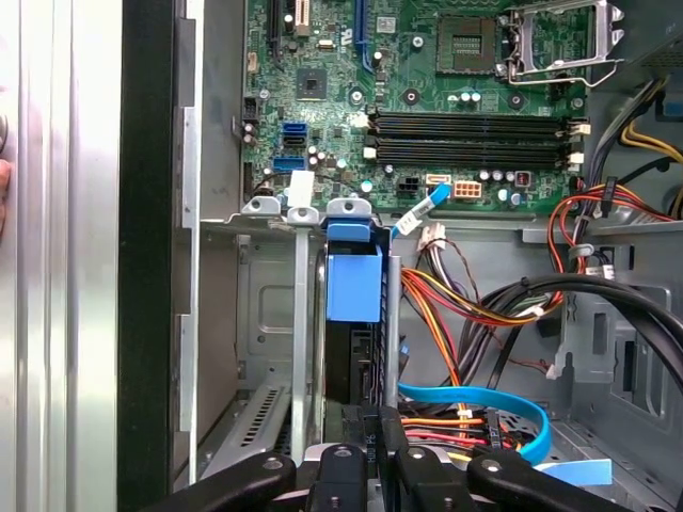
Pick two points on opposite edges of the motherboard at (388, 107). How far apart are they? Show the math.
Real span ≈ 24.4 cm
Edge pixels: (243, 107), (583, 107)
Span in the image = 583 - 243 = 340 px
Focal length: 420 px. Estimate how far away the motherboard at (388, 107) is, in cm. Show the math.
Depth = focal length * real span / span in the image = 420 * 24.4 / 340 = 30.1 cm
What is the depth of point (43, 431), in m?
0.33
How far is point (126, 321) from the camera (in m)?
0.15
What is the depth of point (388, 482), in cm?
11.6
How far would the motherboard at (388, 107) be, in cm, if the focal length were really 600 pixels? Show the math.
Depth = focal length * real span / span in the image = 600 * 24.4 / 340 = 43.1 cm
